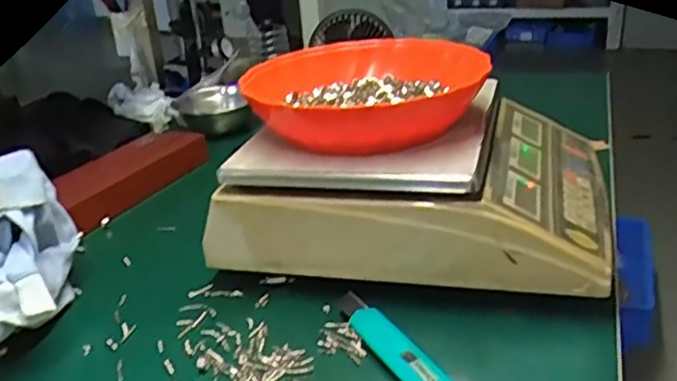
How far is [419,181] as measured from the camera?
46.9 cm

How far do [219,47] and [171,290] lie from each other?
651mm

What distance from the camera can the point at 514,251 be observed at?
468 millimetres

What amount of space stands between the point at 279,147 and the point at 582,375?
0.971 ft

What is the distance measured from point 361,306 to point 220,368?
0.117 metres

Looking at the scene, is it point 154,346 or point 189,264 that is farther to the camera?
point 189,264

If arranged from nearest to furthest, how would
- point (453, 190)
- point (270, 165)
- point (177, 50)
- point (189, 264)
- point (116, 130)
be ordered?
point (453, 190), point (270, 165), point (189, 264), point (116, 130), point (177, 50)

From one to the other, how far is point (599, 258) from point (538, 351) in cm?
8.0

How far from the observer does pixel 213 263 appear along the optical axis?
0.550 metres

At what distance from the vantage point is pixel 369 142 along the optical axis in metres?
0.486

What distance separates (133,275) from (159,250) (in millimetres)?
48

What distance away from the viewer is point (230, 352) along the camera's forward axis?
1.578ft

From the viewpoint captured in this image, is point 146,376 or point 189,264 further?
point 189,264

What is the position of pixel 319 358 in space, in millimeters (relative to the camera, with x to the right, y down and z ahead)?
(-13, 121, 464)

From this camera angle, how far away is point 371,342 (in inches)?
18.29

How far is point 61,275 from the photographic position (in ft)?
1.795

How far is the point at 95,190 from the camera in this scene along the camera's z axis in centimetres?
70.8

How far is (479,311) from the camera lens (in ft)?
1.612

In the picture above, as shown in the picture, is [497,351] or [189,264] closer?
[497,351]

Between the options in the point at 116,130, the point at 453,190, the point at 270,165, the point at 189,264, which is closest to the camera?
the point at 453,190

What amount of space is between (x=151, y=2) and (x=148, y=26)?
4.4 cm

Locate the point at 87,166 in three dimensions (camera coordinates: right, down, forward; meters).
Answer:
(-0.307, -0.029, 0.786)

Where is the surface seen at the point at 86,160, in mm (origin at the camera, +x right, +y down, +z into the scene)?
(-311, -37, 795)
